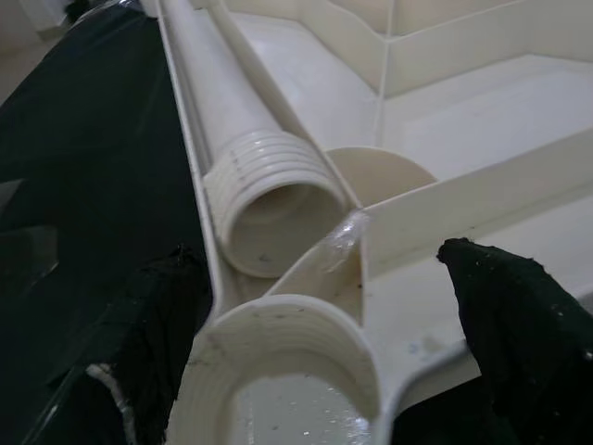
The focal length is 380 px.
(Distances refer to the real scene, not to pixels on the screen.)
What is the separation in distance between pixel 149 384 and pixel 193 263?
0.104ft

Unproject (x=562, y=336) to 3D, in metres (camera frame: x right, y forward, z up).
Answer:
(0.043, 0.061, -0.019)

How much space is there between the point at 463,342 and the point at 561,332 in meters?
0.044

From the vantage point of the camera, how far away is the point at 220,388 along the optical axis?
11.5 cm

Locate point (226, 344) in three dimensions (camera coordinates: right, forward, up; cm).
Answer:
(-2.2, 11.0, -3.6)

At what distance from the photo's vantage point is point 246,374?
0.386ft

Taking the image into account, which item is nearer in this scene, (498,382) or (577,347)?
(577,347)

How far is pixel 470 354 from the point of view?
0.102 m

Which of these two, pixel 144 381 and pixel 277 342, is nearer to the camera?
pixel 144 381

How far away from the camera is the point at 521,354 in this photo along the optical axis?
0.070 metres

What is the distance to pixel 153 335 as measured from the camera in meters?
0.070

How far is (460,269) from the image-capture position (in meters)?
0.092

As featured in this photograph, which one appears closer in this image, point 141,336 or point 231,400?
point 141,336

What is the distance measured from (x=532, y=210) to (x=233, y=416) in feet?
0.472

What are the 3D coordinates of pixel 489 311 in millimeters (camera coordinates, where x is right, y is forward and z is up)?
(40, 79, -19)

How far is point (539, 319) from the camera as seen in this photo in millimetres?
65

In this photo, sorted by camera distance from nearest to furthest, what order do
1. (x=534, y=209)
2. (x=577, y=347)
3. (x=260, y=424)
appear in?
1. (x=577, y=347)
2. (x=260, y=424)
3. (x=534, y=209)

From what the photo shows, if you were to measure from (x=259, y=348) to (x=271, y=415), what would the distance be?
2.1 centimetres

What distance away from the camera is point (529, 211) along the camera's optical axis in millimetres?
161

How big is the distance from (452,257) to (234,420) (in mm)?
83

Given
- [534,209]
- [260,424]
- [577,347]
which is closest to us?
[577,347]

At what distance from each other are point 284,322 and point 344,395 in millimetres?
28

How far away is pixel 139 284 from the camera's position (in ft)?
0.247
